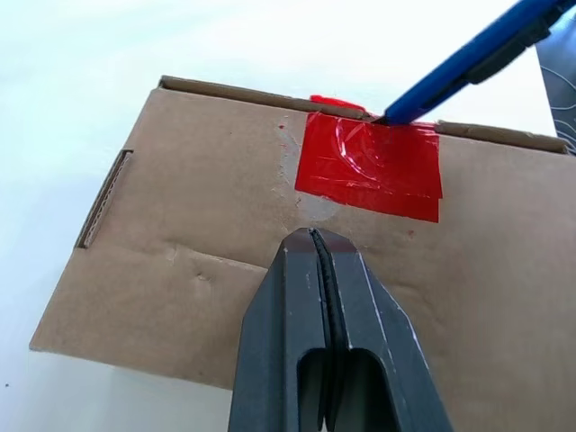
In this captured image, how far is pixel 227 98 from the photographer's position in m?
0.13

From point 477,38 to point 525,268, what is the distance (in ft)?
0.22

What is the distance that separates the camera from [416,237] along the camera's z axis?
0.11 meters

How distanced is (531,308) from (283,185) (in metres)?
0.08

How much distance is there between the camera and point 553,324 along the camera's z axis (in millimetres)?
95

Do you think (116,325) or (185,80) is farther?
(185,80)

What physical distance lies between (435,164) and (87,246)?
0.368 feet

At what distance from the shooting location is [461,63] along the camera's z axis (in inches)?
3.94

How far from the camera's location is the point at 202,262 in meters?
0.10

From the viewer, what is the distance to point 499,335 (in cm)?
9.3

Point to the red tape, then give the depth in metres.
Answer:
[371, 167], 0.120 metres

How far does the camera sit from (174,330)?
9.1cm

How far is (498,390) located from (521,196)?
61 millimetres

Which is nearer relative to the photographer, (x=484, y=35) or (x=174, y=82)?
(x=484, y=35)

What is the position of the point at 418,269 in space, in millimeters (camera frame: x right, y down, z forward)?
(38, 15, 103)

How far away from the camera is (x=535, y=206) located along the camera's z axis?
11.2 cm

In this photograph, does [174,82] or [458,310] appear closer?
[458,310]

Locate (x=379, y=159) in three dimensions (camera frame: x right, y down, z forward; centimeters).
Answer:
(3.1, -2.0, 12.2)
